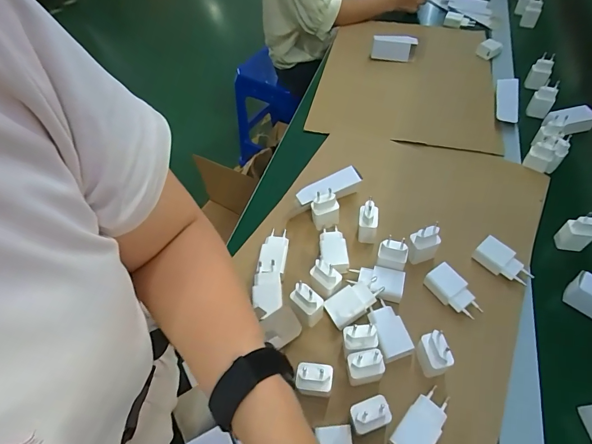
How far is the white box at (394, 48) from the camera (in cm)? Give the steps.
Edge pixels: (372, 40), (417, 44)
Actual size: about 11.0 cm
Apparent size = sqrt((417 - 372)^2 + (44 - 40)^2) = 45 px
Focal length: about 350 px
Distance from the camera = focal length * actual size / apparent size = 350 * 11.0 / 45 = 85.6 cm
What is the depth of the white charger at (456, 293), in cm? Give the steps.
Edge pixels: (435, 266), (481, 312)
Actual size: about 8.9 cm
Apparent size = sqrt((481 - 435)^2 + (312 - 266)^2) = 65 px
Distance from the camera = focal length * actual size / apparent size = 350 * 8.9 / 65 = 47.9 cm
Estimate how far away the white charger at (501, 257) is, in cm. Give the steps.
Edge pixels: (476, 247), (526, 284)
Actual size: about 9.0 cm
Apparent size = sqrt((526 - 476)^2 + (284 - 247)^2) = 62 px
Distance from the camera = focal length * actual size / apparent size = 350 * 9.0 / 62 = 50.8 cm
